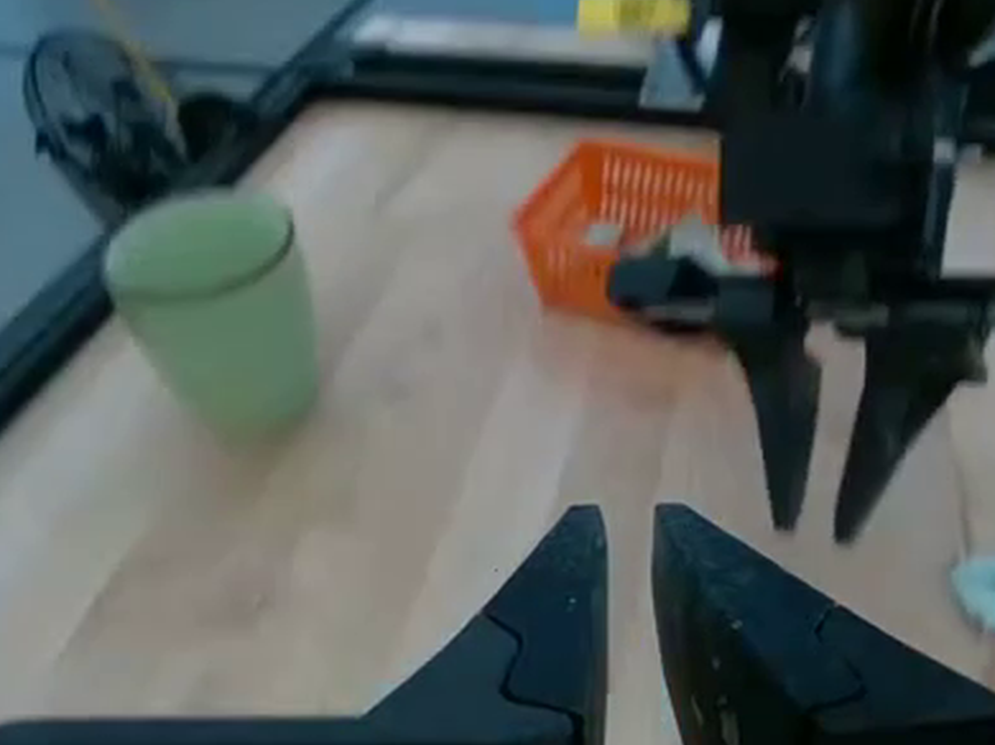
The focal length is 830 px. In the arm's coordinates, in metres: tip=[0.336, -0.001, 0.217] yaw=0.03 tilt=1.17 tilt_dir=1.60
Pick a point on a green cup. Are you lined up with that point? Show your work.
Green cup: pixel (213, 246)
Spot straight below the gripper: below the image
Gap right in the image ≈ -0.173 m
Gap up in the image ≈ 0.276 m
Image right, in the arm's axes = (cos(yaw), sin(yaw)) = (cos(0.03), sin(0.03)) = (1.000, 0.030)
Image up, in the arm's axes = (-sin(yaw), cos(yaw)) = (-0.030, 1.000)
Move = gap right * image right + gap up * image up = -0.173 * (1.000, 0.030) + 0.276 * (-0.030, 1.000) = (-0.181, 0.271) m
New position = tip + move = (0.336, -0.001) + (-0.181, 0.271) = (0.155, 0.270) m
Length of the move = sqrt((-0.181)^2 + 0.271^2) = 0.326 m
Lined up (within 0.02 m)? 0.326 >= 0.02, so no
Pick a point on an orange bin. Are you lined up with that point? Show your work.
Orange bin: pixel (626, 184)
Spot straight below the gripper: below the image
Gap right in the image ≈ 0.042 m
Gap up in the image ≈ 0.409 m
Image right, in the arm's axes = (cos(yaw), sin(yaw)) = (cos(0.03), sin(0.03)) = (1.000, 0.030)
Image up, in the arm's axes = (-sin(yaw), cos(yaw)) = (-0.030, 1.000)
Move = gap right * image right + gap up * image up = 0.042 * (1.000, 0.030) + 0.409 * (-0.030, 1.000) = (0.030, 0.410) m
New position = tip + move = (0.336, -0.001) + (0.030, 0.410) = (0.366, 0.409) m
Length of the move = sqrt(0.030^2 + 0.410^2) = 0.411 m
Lined up (within 0.02 m)? 0.411 >= 0.02, so no
